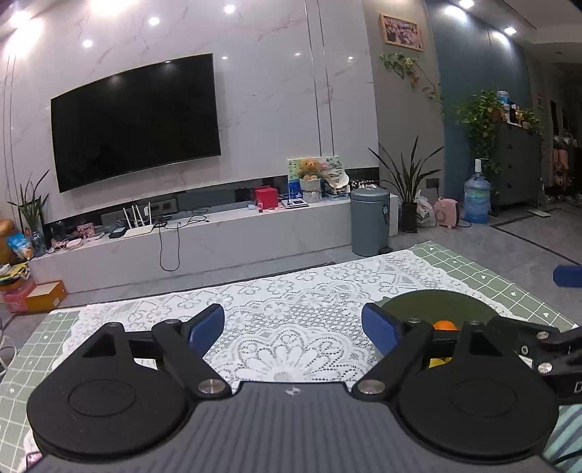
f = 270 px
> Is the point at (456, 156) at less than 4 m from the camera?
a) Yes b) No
a
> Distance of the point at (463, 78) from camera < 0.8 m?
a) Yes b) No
b
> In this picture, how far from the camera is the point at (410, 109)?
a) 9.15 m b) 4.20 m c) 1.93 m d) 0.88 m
c
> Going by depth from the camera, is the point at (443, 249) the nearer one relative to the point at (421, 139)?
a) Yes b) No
a
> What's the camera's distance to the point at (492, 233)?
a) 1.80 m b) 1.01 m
a
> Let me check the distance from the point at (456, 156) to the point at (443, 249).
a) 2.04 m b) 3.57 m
a
